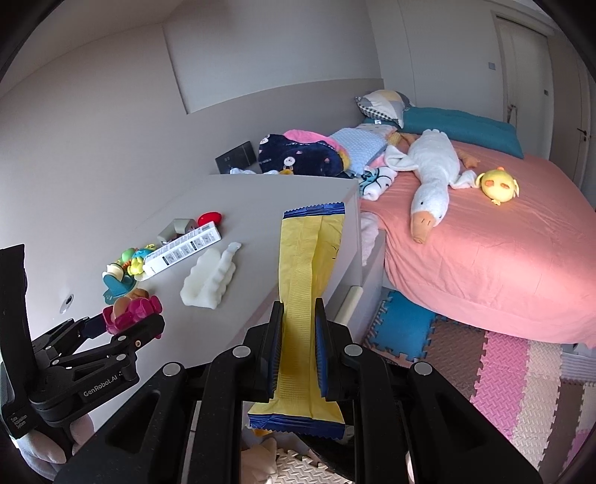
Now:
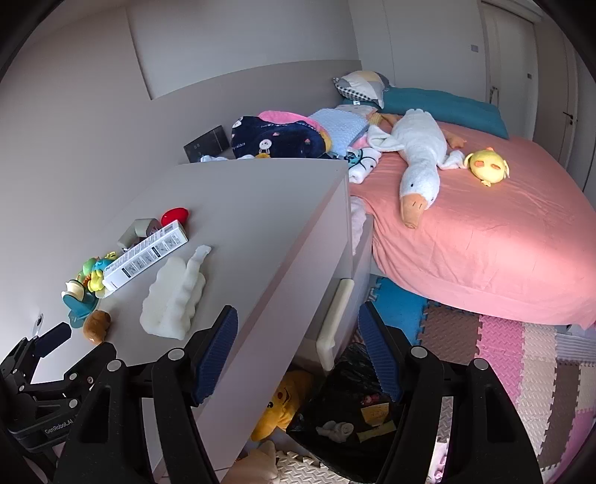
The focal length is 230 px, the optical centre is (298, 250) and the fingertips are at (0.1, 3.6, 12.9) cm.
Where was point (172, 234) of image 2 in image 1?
[209, 232]
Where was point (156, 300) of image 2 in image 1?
[195, 279]
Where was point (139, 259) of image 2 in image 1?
[178, 250]
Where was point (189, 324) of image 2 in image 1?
[220, 299]
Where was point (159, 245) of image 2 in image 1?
[196, 240]
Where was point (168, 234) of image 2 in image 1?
[205, 232]
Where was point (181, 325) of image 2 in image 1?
[215, 298]
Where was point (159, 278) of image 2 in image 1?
[199, 263]
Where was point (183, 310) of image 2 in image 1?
[218, 286]
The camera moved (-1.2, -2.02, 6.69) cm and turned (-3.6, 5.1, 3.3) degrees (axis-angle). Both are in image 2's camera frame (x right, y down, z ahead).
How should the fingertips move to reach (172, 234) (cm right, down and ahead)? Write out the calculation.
Same point in image 1: (209, 232)
Lens distortion: too large to triangulate
Depth by eye ≈ 26.7 cm
Right of the camera ≈ -16.4 cm
Down from the camera ≈ -2.1 cm
From the fingertips = (right, down, depth) - fingertips = (-16.4, -2.1, 26.7) - (0.1, 3.6, 12.9) = (-16.5, -5.7, 13.8) cm
Would closing now pinch that exact spot? no
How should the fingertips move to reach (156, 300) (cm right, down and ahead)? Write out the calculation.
Same point in image 1: (195, 279)
Lens distortion: too large to triangulate
Depth by eye ≈ 18.2 cm
Right of the camera ≈ -13.3 cm
Down from the camera ≈ 4.7 cm
From the fingertips = (right, down, depth) - fingertips = (-13.3, 4.7, 18.2) - (0.1, 3.6, 12.9) = (-13.4, 1.1, 5.3) cm
Would closing now pinch that exact spot? no
